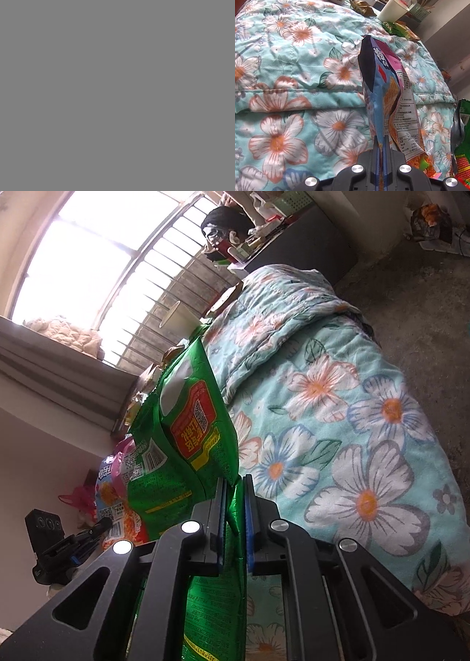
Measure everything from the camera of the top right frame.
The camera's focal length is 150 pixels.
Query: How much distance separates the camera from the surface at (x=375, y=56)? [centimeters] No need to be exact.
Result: It's roughly 13 cm from the lens.
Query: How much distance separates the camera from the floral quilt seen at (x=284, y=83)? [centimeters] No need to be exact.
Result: It's roughly 17 cm from the lens.
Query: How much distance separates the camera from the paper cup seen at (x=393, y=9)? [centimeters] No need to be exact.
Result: It's roughly 38 cm from the lens.
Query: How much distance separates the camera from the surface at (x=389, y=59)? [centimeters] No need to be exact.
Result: It's roughly 14 cm from the lens.
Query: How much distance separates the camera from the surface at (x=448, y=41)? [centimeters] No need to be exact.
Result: It's roughly 130 cm from the lens.
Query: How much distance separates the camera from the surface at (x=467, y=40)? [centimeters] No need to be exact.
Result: It's roughly 130 cm from the lens.
